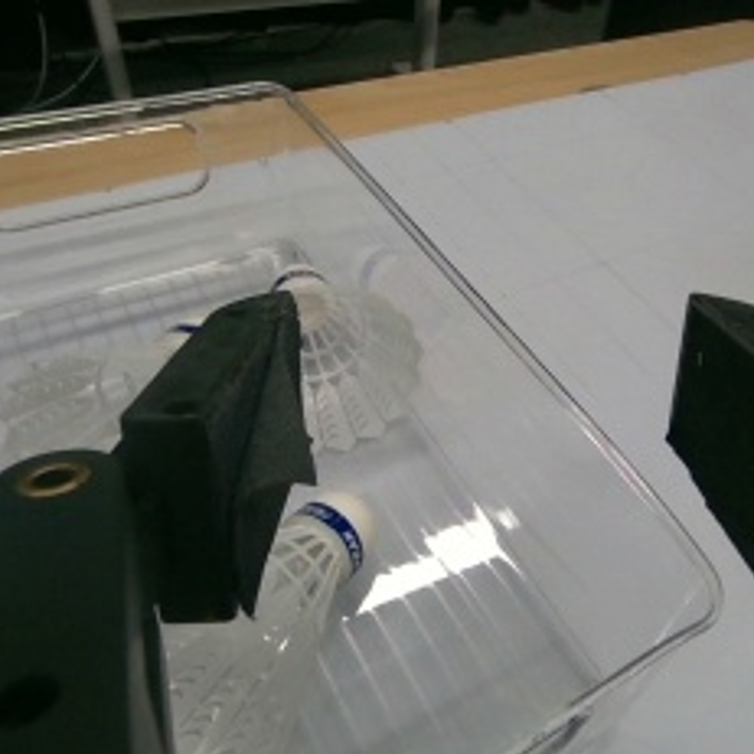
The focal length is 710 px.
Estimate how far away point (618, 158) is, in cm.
42.5
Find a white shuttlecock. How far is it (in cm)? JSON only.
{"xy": [360, 350], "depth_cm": 26.7}
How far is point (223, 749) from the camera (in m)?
0.189
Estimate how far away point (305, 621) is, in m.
0.215
